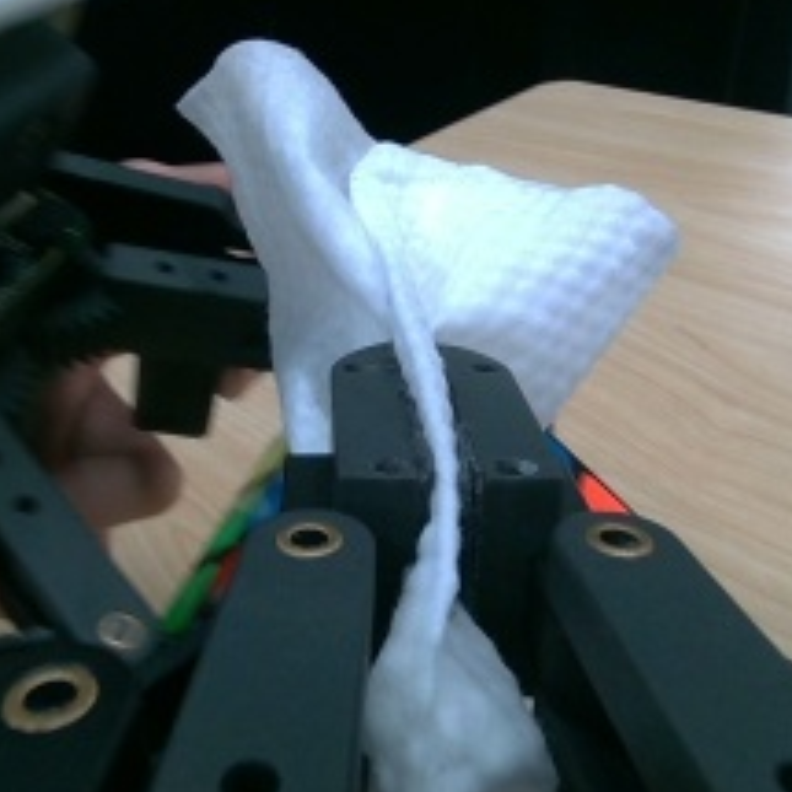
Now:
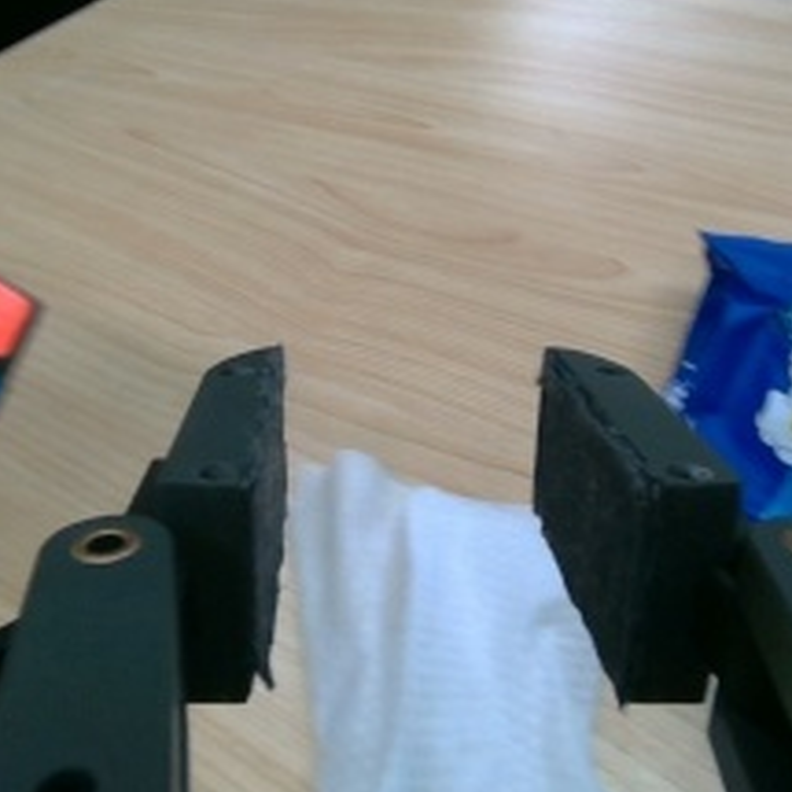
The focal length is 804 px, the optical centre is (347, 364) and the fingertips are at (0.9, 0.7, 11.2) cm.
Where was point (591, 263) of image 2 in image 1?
out of view
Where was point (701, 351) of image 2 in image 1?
out of view
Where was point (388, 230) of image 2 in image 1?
[768, 393]
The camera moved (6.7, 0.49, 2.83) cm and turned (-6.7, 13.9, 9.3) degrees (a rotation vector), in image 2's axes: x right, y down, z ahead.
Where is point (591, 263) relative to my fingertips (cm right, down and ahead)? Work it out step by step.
Same point in image 1: out of view, so can't triangulate
Depth by eye ≈ 28.5 cm
Right of the camera = (x − centre x) × depth ÷ focal length = (591 − 347) × 28.5 ÷ 804 = 8.6 cm
Down from the camera = (y − centre y) × depth ÷ focal length = (263 − 364) × 28.5 ÷ 804 = -3.6 cm
Offset = (right, down, depth) − fingertips = (8.6, -3.6, 28.5) − (0.9, 0.7, 11.2) = (7.7, -4.3, 17.3) cm
Between the fingers? no
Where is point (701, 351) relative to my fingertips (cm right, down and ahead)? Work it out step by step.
Same point in image 1: out of view, so can't triangulate
Depth by eye ≈ 22.5 cm
Right of the camera = (x − centre x) × depth ÷ focal length = (701 − 347) × 22.5 ÷ 804 = 9.9 cm
Down from the camera = (y − centre y) × depth ÷ focal length = (351 − 364) × 22.5 ÷ 804 = -0.4 cm
Offset = (right, down, depth) − fingertips = (9.9, -0.4, 22.5) − (0.9, 0.7, 11.2) = (9.0, -1.1, 11.3) cm
Between the fingers? no
